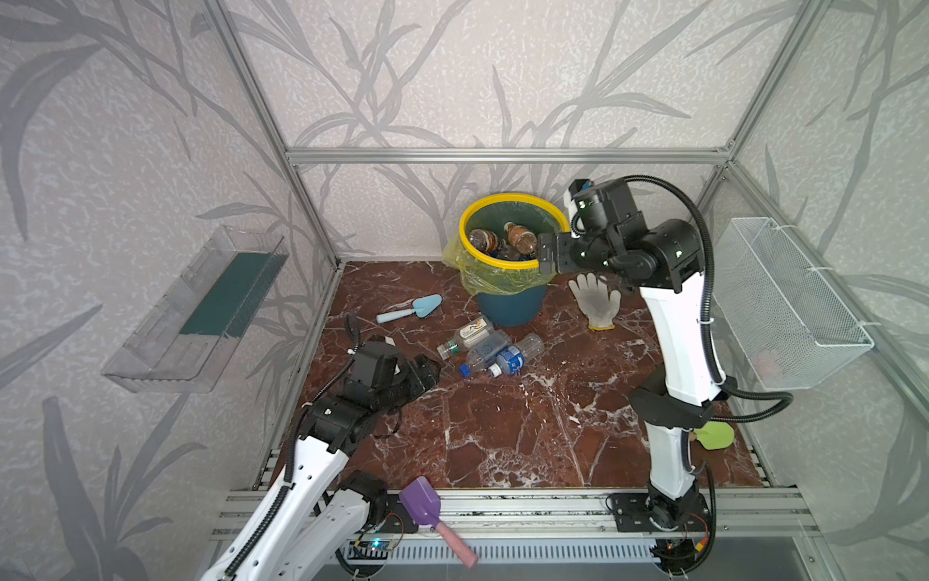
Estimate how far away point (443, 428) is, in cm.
87.5
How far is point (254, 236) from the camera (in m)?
0.880
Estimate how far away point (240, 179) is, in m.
0.829
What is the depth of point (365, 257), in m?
1.283
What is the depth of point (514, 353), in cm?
93.4
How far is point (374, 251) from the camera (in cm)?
126.1
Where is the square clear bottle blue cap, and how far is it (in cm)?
(478, 357), 94.1 cm
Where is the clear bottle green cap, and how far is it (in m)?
(482, 325), 0.989 m
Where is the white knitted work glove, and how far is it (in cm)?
(599, 305), 110.5 cm
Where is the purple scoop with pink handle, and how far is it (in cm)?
(418, 497), 76.1 cm
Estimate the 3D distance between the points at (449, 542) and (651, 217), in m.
1.066
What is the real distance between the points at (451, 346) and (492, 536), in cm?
44.1
